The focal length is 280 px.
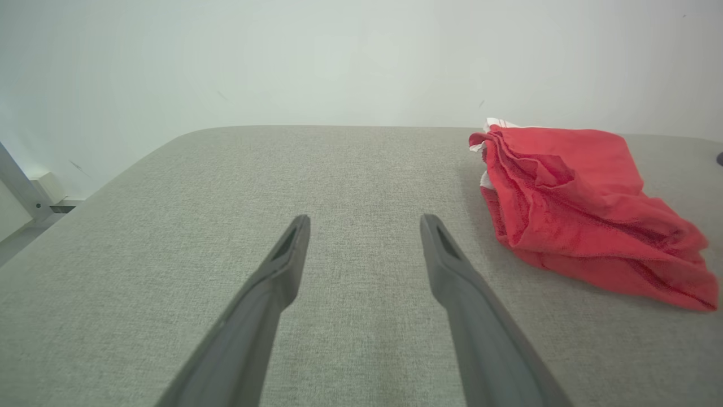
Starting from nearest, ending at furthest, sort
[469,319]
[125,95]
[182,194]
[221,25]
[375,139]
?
[469,319]
[182,194]
[375,139]
[221,25]
[125,95]

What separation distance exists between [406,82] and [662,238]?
54.3 cm

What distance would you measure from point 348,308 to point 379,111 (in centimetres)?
54.7

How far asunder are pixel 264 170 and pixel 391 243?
188 millimetres

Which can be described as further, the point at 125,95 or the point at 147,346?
the point at 125,95

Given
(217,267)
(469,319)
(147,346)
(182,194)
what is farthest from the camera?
(182,194)

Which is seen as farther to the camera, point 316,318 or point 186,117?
point 186,117

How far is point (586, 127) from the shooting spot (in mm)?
636

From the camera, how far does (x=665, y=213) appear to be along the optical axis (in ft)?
0.532

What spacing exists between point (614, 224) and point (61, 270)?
425 millimetres

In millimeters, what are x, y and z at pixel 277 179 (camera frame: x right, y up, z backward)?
(-95, 41, -308)

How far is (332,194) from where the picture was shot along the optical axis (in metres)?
0.280

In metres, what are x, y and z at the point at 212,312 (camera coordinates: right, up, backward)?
(-0.105, -0.068, -0.189)

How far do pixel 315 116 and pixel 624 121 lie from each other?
29.09 inches

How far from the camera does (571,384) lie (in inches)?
6.17

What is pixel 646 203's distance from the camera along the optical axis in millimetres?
169

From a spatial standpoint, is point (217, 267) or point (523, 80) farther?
point (523, 80)

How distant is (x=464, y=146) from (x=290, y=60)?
43.5cm

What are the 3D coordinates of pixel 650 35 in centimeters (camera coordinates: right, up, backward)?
(60.2, 37.7, -52.2)

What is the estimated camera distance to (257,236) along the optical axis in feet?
0.785

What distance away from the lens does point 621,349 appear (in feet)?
0.554

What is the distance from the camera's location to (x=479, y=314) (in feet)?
0.226

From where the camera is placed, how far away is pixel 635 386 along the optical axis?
0.154 m
